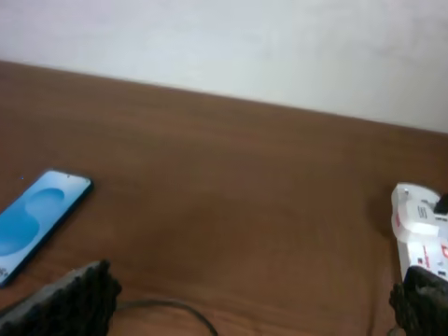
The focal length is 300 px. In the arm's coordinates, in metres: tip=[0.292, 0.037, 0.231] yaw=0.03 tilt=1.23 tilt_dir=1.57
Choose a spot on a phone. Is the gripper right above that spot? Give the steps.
Phone: pixel (7, 242)
Going straight down, the gripper lands: below the image
Gap right in the image ≈ -0.274 m
Gap up in the image ≈ 0.142 m
Image right, in the arm's axes = (cos(yaw), sin(yaw)) = (cos(0.03), sin(0.03)) = (1.000, 0.030)
Image up, in the arm's axes = (-sin(yaw), cos(yaw)) = (-0.030, 1.000)
Move = gap right × image right + gap up × image up = -0.274 × (1.000, 0.030) + 0.142 × (-0.030, 1.000) = (-0.278, 0.134) m
Goal = tip + move = (0.292, 0.037) + (-0.278, 0.134) = (0.014, 0.171) m
Distance to move = √((-0.278)² + 0.134²) = 0.309 m
Lined up (within 0.02 m)? 0.309 ≥ 0.02, so no
